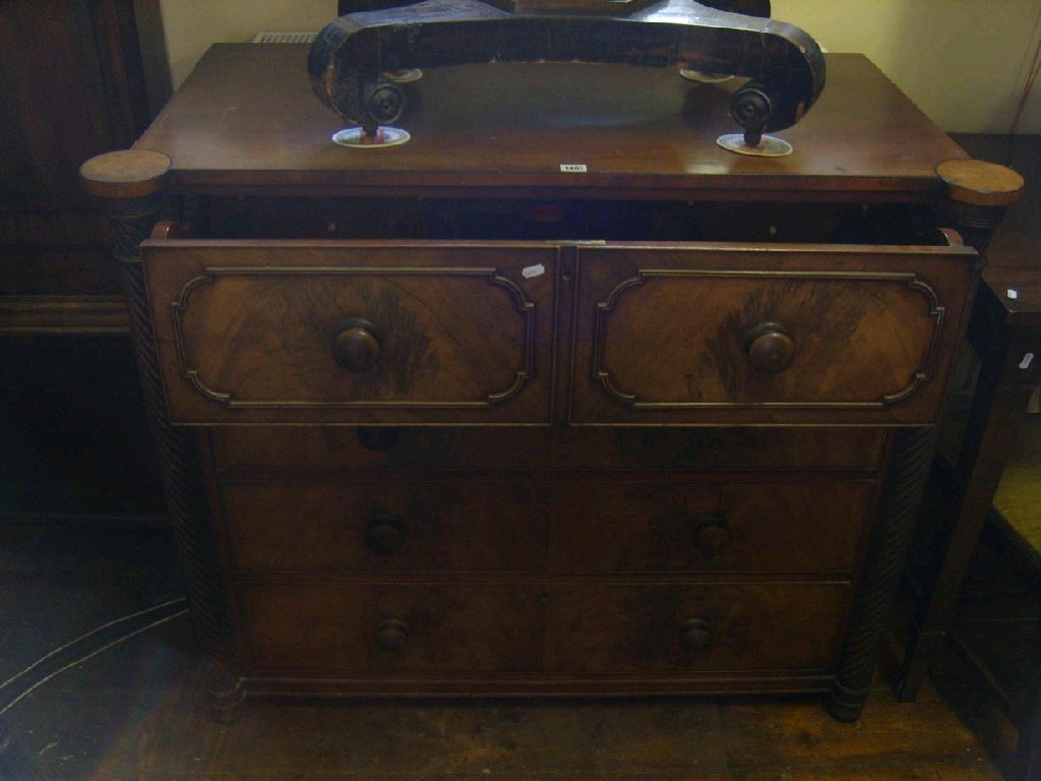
Tell me if the white ceramic disc at (755, 151) is nearer to the camera than 4 feet. (yes/no) no
Estimate the distance between the camera and the top drawer at (518, 335). Report lengths in feet. Tell me briefly. Somewhere near 7.1 feet.
Estimate depth: the bottom drawer at (543, 627). Report lengths in feet. Tell me briefly. Around 8.5 feet.
Which sits closer to the camera, the wooden drawer at (541, 446) or the spot at pixel (47, 508), in this frame? Tell me briefly. The wooden drawer at (541, 446) is the nearer one.
How much is the distance from the bottom drawer at (543, 627) to the white ceramic disc at (755, 151)? Report lengths in feet. Tell me briefly. They're about 2.8 feet apart.
In this picture, how far from the camera is the spot at pixel (29, 637)? Report lengths in feet. Tell me briefly. Around 9.5 feet.
Give me the range from the camera to the spot at pixel (31, 402). Report lengths in feet. Tell me briefly. It's roughly 9.5 feet from the lens.
The spot at pixel (21, 313) — depth? Report lengths in feet. Tell me briefly. Roughly 9.1 feet.
